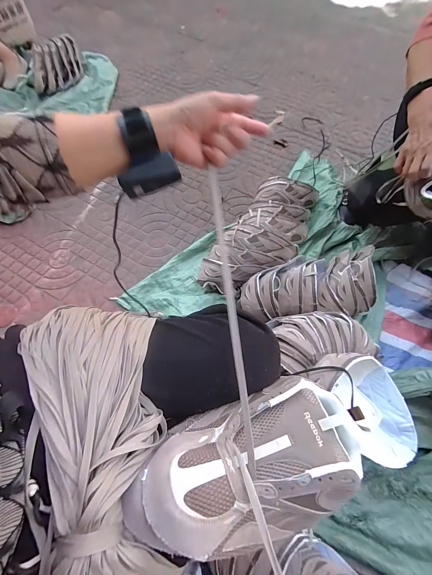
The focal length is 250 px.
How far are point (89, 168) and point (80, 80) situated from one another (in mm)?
1553

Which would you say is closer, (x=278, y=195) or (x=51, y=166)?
(x=51, y=166)

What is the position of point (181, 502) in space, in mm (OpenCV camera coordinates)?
(-32, 200, 231)

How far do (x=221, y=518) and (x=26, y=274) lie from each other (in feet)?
3.178

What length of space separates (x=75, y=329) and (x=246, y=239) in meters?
0.565

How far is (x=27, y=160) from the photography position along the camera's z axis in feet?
0.824

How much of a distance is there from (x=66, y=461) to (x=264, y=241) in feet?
2.294

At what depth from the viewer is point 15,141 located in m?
0.244

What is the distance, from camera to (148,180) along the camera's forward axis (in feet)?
0.954

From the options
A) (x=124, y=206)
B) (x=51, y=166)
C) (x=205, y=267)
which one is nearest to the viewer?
(x=51, y=166)

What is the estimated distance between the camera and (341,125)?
124.4cm

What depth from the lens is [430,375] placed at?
27.01 inches

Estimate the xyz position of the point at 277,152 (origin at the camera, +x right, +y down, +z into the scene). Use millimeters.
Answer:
(287, -635, 1166)

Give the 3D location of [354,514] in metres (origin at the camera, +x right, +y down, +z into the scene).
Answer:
(0.311, 0.510, 0.559)

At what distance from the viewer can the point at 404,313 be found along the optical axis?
84.7 cm

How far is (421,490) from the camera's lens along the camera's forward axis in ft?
1.769

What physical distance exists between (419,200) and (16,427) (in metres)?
0.872

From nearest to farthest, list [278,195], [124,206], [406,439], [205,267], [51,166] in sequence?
[51,166]
[406,439]
[205,267]
[278,195]
[124,206]

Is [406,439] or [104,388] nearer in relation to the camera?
[104,388]

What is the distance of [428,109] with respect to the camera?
1.852ft

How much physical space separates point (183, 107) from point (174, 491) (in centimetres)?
40.3

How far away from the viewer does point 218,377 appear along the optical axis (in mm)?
305

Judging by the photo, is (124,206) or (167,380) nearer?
(167,380)
